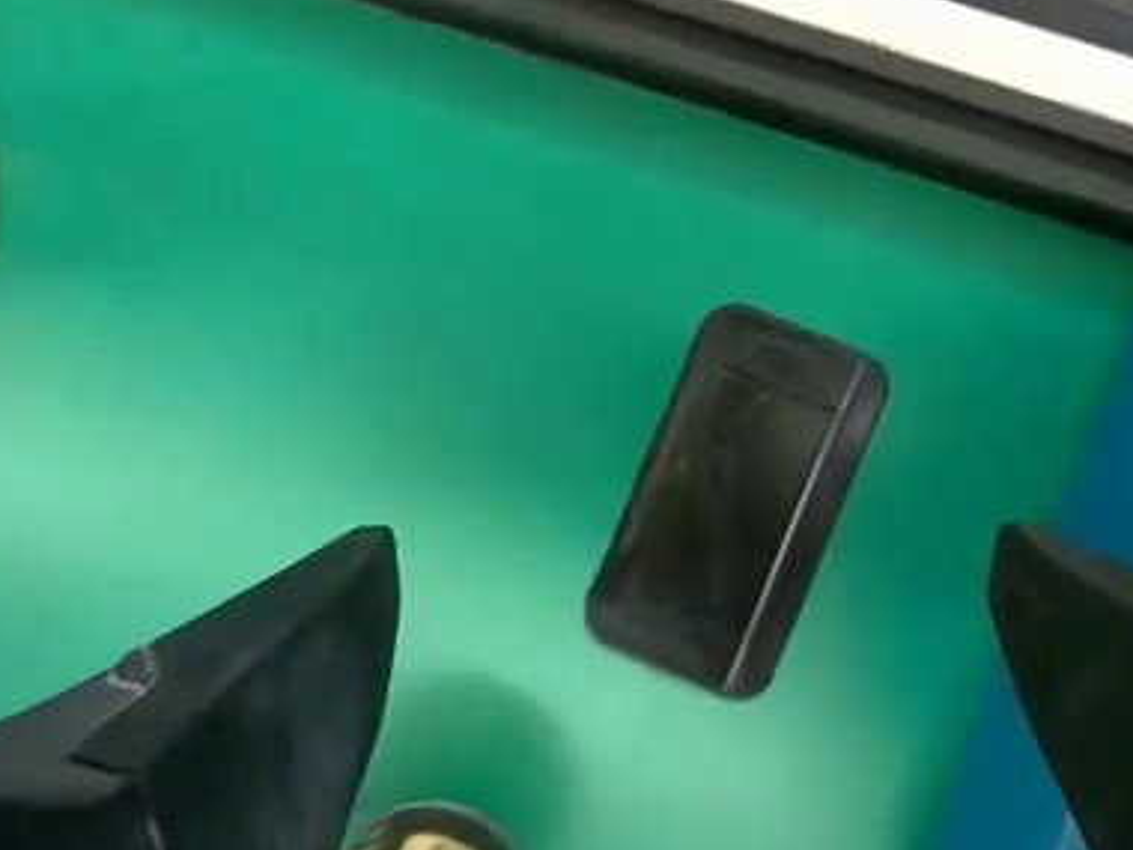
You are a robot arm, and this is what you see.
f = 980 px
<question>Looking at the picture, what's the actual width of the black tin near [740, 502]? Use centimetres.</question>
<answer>3.1 centimetres.</answer>
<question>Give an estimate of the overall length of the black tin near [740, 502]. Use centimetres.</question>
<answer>5.7 centimetres.</answer>
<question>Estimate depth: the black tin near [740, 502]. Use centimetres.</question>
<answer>14.9 centimetres.</answer>
